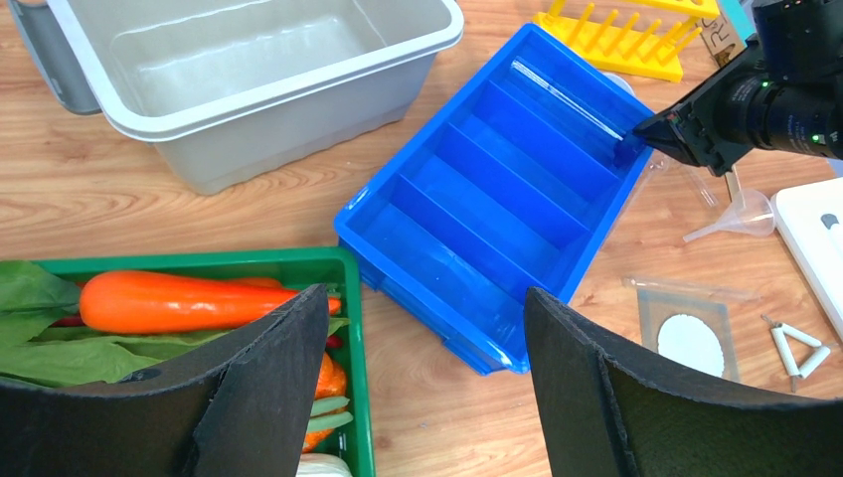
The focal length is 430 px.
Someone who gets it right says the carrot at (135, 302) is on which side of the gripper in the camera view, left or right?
left
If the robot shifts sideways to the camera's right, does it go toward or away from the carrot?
away from
